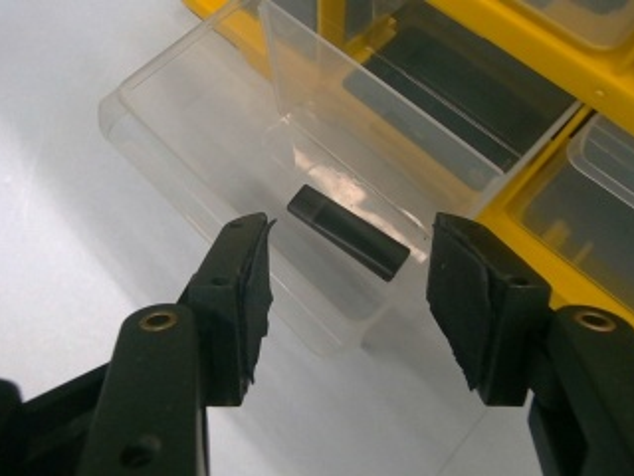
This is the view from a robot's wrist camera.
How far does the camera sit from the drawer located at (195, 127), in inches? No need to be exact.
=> approx. 10 inches
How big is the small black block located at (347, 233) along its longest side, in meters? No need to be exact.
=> approx. 0.06 meters
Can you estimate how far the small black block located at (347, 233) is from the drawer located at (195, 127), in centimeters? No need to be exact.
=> approx. 12 centimeters
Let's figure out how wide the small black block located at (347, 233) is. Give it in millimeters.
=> approx. 17 millimeters
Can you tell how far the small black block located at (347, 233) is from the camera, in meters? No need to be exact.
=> approx. 0.21 meters
